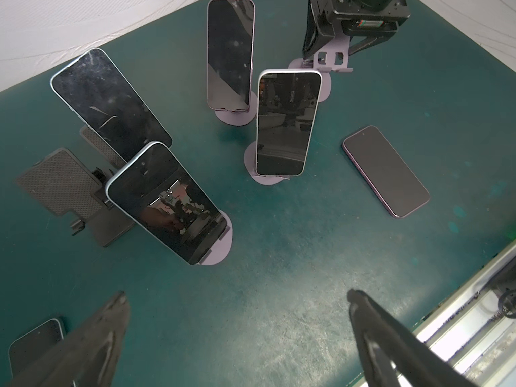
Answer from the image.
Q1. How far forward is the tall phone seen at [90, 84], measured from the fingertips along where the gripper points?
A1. 227 mm

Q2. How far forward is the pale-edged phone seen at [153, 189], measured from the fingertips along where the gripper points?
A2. 141 mm

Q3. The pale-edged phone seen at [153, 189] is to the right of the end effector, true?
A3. no

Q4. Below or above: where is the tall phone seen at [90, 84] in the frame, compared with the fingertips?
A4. above

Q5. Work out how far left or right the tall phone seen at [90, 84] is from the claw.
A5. 171 mm left

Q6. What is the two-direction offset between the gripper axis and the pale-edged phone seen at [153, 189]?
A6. 84 mm left; 27 mm down

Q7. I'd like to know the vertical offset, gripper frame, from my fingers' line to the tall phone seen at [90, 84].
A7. 59 mm up

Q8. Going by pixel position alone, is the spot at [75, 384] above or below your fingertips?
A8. below

